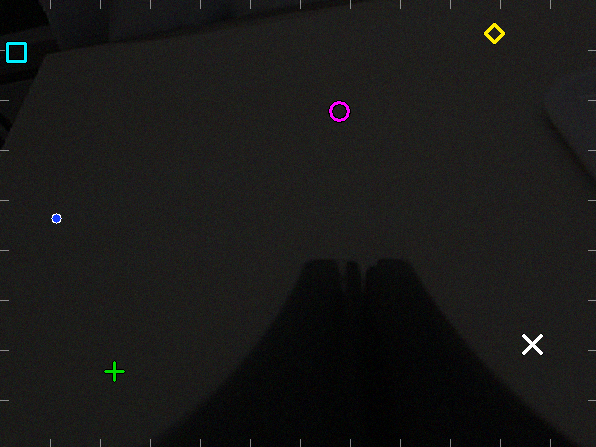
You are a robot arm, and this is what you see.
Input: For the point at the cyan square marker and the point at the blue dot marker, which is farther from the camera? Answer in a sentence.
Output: The point at the cyan square marker is the more distant one.
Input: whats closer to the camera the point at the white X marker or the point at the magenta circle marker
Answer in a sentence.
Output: That would be the point at the white X marker.
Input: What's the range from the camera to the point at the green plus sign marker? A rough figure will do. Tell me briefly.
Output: About 405 mm from the camera.
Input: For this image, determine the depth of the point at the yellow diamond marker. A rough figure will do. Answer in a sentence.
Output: It's roughly 576 mm from the lens.
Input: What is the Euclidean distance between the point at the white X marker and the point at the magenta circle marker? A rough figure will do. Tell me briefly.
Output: Approximately 232 mm.
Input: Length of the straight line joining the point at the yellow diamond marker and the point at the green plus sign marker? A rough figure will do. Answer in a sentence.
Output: I'd say 341 mm.
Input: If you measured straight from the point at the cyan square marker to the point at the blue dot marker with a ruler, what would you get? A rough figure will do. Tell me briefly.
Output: Roughly 301 mm.
